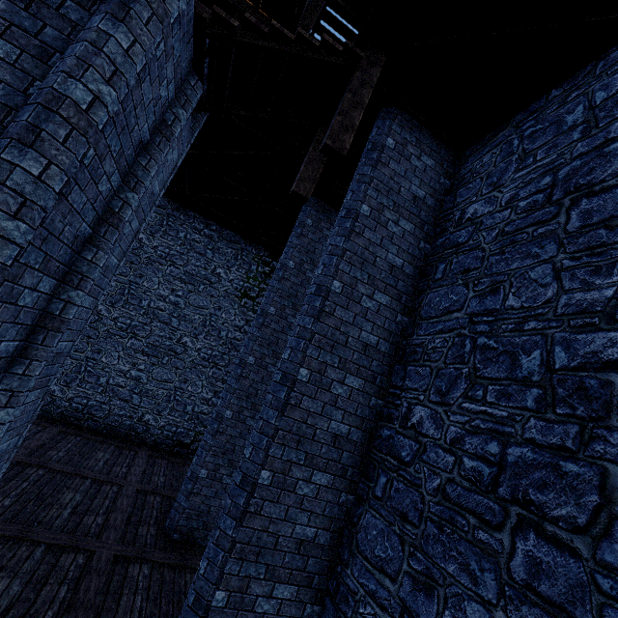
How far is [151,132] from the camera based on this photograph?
13.7ft

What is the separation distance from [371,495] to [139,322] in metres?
11.9

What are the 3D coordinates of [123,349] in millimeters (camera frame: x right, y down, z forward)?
(-7637, 1646, 12695)

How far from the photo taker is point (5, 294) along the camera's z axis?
2766 mm

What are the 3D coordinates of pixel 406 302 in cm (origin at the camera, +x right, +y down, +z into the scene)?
(173, -11, 550)

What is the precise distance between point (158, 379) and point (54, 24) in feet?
40.0

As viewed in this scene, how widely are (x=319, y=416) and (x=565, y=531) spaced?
9.59 feet

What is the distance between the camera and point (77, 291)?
386cm

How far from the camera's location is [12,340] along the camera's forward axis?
3225 millimetres

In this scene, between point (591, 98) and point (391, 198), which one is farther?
point (391, 198)

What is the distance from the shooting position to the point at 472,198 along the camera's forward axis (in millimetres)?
5355

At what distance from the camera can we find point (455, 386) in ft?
13.1

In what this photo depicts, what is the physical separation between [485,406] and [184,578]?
270 inches

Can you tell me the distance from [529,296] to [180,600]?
25.3 ft

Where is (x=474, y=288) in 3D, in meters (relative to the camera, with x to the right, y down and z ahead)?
(2.37, -0.30, 4.43)

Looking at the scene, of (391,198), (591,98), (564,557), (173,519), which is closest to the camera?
(564,557)

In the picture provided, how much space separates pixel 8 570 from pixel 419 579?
6.40 m

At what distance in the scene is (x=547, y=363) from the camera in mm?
3129

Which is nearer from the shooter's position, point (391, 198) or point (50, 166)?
point (50, 166)

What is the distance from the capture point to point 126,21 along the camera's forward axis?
2898 mm

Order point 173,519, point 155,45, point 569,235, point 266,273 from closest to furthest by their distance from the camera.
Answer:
point 155,45, point 569,235, point 173,519, point 266,273

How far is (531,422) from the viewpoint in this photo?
9.93ft

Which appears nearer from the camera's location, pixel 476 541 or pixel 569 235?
pixel 476 541
